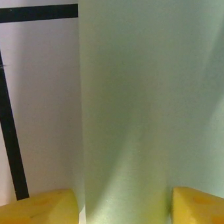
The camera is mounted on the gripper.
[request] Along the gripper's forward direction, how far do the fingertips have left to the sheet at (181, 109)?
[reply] 16 mm
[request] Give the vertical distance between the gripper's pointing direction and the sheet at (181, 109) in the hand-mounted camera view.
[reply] 28 mm up
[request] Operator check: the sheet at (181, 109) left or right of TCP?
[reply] right
